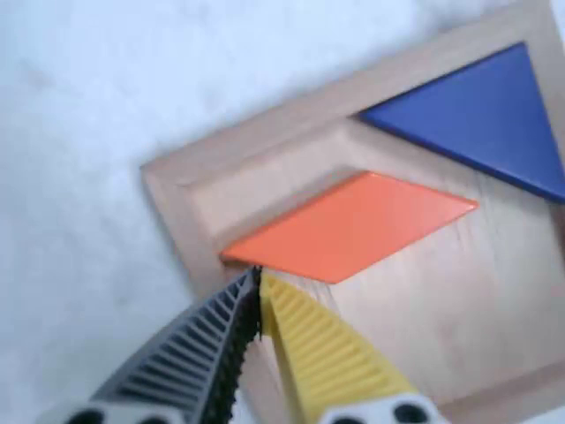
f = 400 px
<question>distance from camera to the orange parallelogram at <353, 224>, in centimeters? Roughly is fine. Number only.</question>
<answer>12</answer>
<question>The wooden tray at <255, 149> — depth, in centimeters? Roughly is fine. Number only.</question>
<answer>11</answer>
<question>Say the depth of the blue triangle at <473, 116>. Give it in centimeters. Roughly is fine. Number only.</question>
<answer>11</answer>
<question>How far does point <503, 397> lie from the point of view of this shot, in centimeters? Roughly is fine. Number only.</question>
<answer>13</answer>
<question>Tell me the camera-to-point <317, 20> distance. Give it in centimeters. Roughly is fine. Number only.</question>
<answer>12</answer>
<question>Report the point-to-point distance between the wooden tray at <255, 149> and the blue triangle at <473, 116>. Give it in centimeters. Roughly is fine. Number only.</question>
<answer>6</answer>
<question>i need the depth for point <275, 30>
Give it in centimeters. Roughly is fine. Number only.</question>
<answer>12</answer>
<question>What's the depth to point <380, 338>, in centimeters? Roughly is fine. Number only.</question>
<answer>13</answer>
